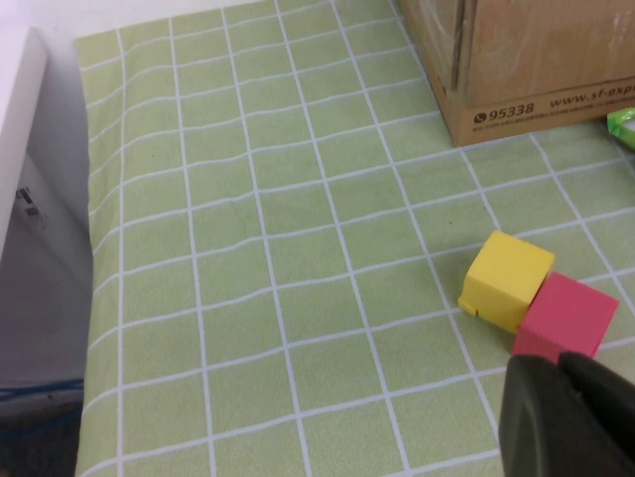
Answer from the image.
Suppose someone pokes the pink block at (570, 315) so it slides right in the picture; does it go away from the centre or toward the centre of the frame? Away from the centre
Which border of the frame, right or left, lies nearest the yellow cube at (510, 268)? Right
